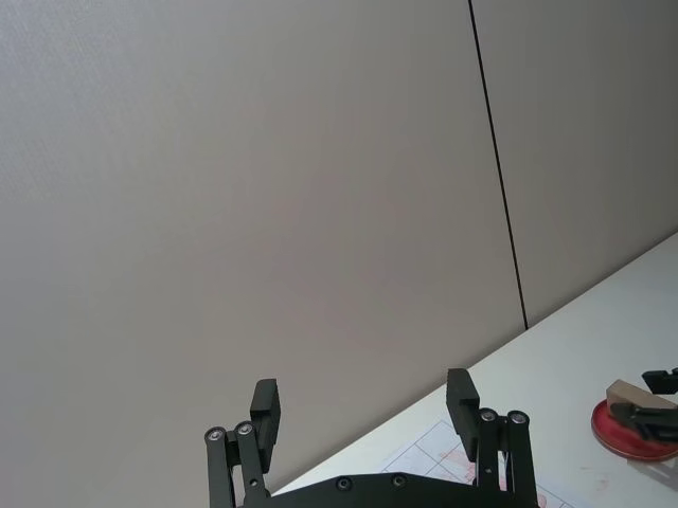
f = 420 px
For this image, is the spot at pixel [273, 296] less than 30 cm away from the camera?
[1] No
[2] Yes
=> 1
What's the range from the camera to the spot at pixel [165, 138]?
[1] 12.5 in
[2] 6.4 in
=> 1
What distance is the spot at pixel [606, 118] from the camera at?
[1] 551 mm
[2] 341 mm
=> 1
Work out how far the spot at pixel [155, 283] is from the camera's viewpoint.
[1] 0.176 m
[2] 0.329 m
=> 2
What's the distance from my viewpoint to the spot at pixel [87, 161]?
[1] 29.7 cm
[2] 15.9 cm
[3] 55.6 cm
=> 1
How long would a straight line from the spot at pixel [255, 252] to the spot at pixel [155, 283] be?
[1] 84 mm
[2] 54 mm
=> 1
